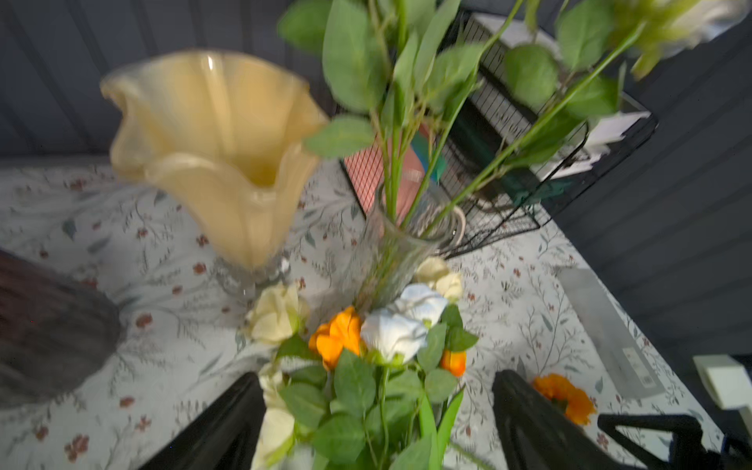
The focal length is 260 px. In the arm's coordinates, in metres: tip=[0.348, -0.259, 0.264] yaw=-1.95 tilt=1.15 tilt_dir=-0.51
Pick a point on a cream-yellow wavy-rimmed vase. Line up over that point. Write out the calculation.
Cream-yellow wavy-rimmed vase: at (211, 134)
Where the gripper would land: (316, 428)
Error right in the image ≈ -0.132 m
Error up in the image ≈ 0.192 m
Image right, in the arm's axes = (cos(yaw), sin(yaw)) = (cos(-1.95), sin(-1.95)) = (-0.370, -0.929)
Image up, in the arm's axes = (-sin(yaw), cos(yaw)) = (0.929, -0.370)
Move = error right × image right + error up × image up = -0.132 × (-0.370, -0.929) + 0.192 × (0.929, -0.370) = (0.227, 0.052) m
Target = tip + move = (0.348, -0.259) + (0.227, 0.052) = (0.575, -0.207) m
Length of the move = √(0.227² + 0.052²) = 0.233 m
Lined up to begin with (within 0.02 m)? 0.233 ≥ 0.02, so no
